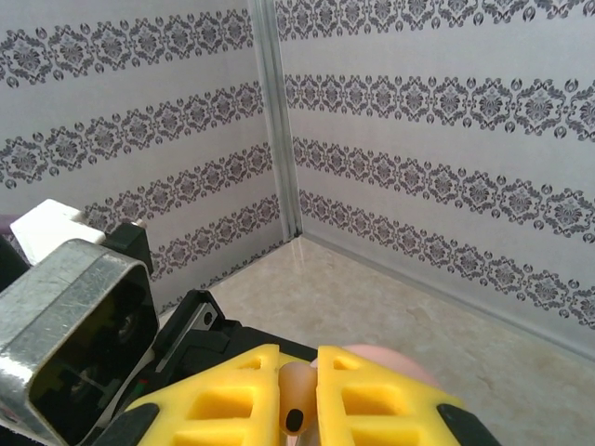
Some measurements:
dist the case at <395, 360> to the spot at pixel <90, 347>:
8.8 centimeters
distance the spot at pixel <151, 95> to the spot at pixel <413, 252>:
56.8 centimeters
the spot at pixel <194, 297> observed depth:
17.0 centimeters
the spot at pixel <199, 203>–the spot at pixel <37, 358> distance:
72.2 centimeters
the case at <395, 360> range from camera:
11.6 centimeters
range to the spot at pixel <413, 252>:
71.7 centimeters
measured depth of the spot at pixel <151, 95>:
64.5 centimeters
